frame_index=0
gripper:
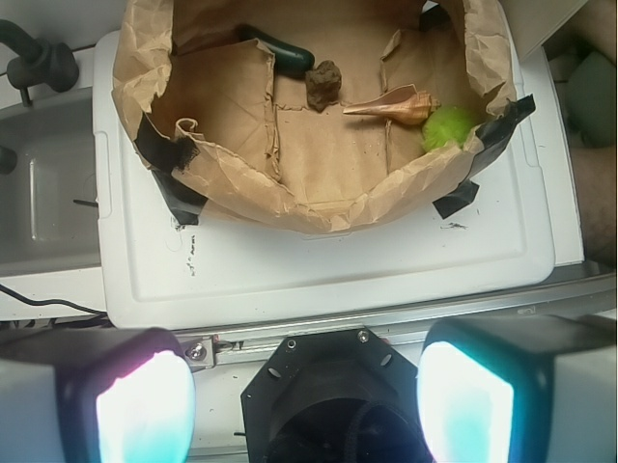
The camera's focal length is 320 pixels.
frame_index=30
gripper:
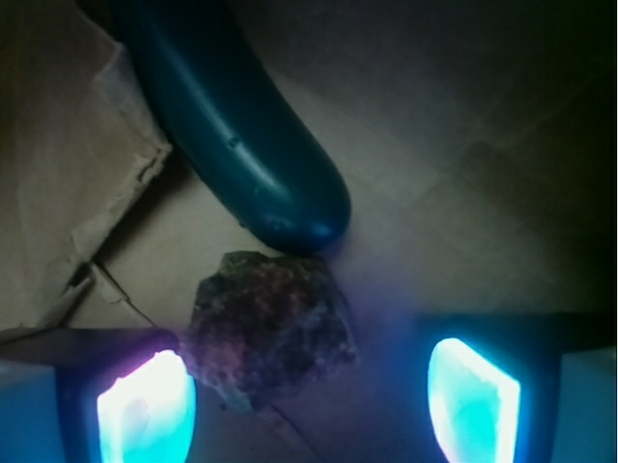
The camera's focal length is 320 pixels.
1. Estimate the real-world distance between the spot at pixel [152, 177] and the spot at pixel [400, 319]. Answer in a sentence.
Going straight from the spot at pixel [152, 177] to the spot at pixel [400, 319] covers 6.5 centimetres.
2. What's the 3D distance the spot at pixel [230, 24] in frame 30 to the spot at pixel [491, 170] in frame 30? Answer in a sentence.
The vector from the spot at pixel [230, 24] in frame 30 to the spot at pixel [491, 170] in frame 30 has a length of 6.7 centimetres.
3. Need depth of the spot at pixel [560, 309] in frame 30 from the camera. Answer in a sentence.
The distance from the camera to the spot at pixel [560, 309] in frame 30 is 7.1 centimetres.
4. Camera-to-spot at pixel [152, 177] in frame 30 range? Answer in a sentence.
Measured from the camera, the spot at pixel [152, 177] in frame 30 is 6.9 centimetres away.
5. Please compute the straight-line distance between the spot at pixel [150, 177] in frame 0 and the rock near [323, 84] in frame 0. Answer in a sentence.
Measured in 3D, the distance from the spot at pixel [150, 177] in frame 0 to the rock near [323, 84] in frame 0 is 17.8 centimetres.
